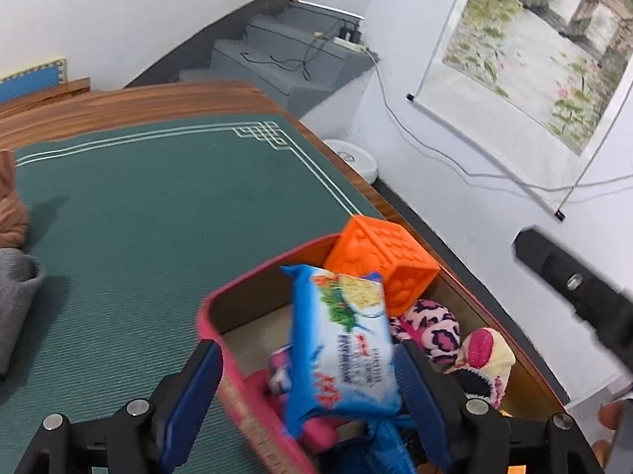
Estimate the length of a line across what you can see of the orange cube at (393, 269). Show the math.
Physical size: about 7.4 cm
Endpoints: (342, 231), (424, 292)
Size in pixels = sqrt((424 - 342)^2 + (292 - 231)^2) = 102 px
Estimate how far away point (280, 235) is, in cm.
29.3
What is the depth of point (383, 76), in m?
1.24
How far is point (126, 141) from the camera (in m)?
0.34
